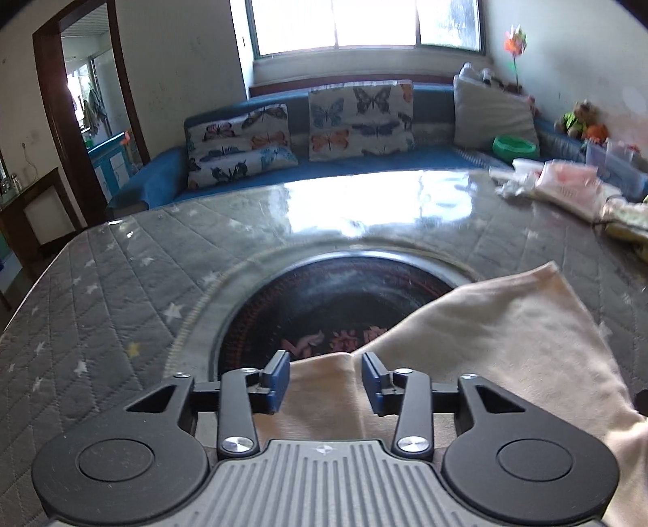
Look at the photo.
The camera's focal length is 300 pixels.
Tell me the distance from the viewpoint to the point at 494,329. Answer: The point at 494,329 has a depth from the camera of 8.8 inches.
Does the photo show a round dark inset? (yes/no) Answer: Yes
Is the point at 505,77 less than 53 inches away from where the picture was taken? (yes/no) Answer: No
